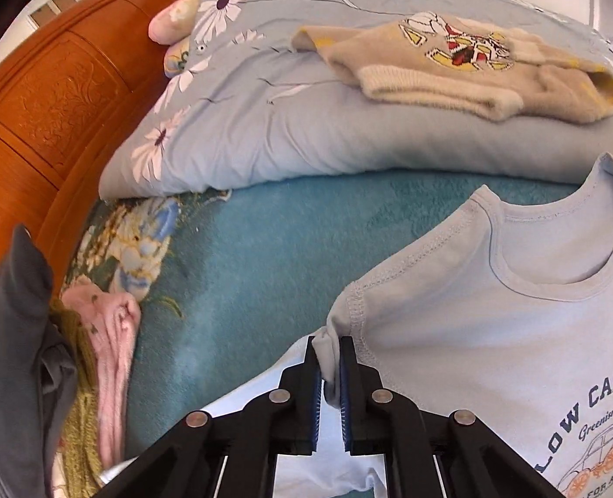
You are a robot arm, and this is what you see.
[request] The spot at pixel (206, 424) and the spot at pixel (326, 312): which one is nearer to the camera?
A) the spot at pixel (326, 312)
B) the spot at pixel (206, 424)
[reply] B)
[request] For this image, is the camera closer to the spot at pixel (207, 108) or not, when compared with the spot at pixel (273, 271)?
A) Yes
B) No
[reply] B)
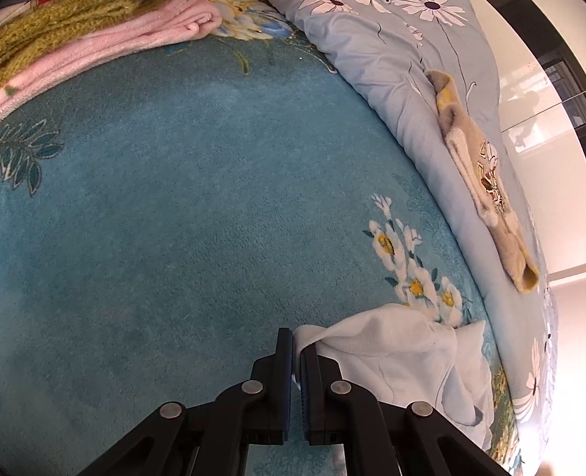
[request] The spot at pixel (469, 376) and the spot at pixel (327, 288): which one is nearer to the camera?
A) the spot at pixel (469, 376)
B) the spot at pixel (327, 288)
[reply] B)
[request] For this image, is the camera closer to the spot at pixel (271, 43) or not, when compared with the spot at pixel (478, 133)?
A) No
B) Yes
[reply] B)
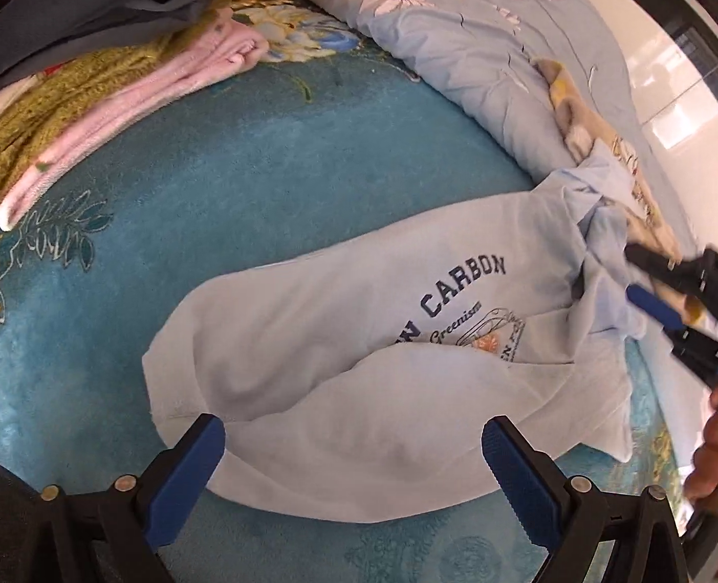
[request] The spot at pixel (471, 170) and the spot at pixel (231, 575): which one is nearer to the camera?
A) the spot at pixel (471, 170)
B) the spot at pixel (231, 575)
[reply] B)
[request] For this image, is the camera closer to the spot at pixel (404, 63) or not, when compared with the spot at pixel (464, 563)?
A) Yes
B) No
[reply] B)
